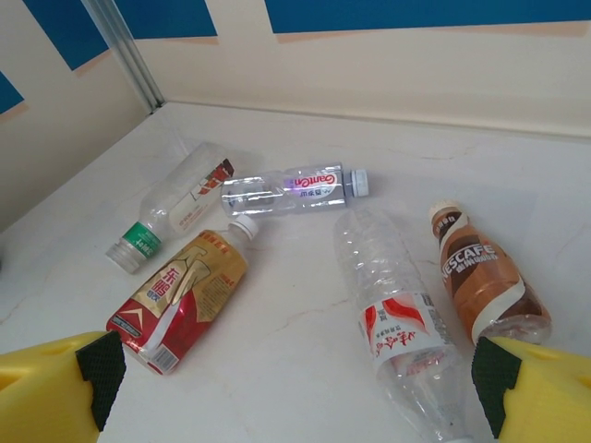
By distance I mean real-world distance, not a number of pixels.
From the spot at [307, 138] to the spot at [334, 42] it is 6 in.
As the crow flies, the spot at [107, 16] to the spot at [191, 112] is 10 in.
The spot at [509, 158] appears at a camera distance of 17 in.
